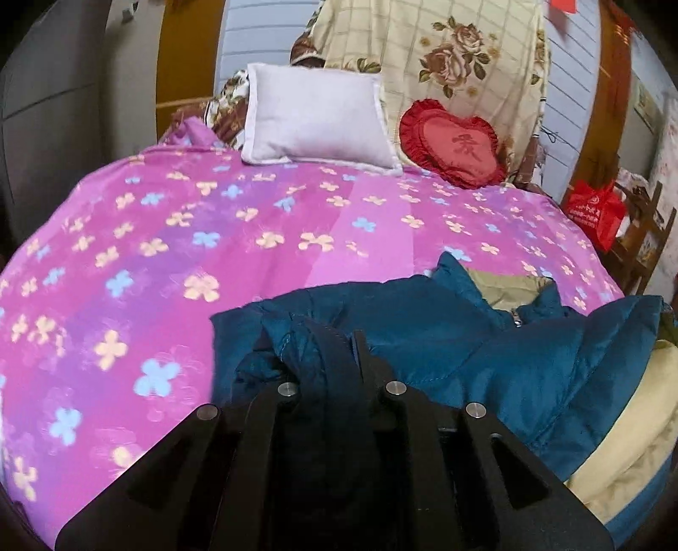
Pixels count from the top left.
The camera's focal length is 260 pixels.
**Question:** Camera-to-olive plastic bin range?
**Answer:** I can't tell, because I don't see any olive plastic bin.

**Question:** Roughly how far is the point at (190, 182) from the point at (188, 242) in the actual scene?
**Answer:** Somewhere around 199 mm.

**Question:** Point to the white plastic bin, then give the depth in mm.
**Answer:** I can't see the white plastic bin here.

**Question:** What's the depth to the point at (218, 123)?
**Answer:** About 632 mm.

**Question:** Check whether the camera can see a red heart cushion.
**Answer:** yes

